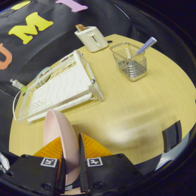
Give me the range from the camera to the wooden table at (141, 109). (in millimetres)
198 millimetres
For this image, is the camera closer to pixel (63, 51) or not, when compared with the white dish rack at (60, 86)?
No
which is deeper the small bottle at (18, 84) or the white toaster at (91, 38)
The small bottle
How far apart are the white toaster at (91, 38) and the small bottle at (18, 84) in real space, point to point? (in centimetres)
63.4 centimetres
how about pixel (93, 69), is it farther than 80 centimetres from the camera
No
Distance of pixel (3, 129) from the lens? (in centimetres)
42.3 centimetres
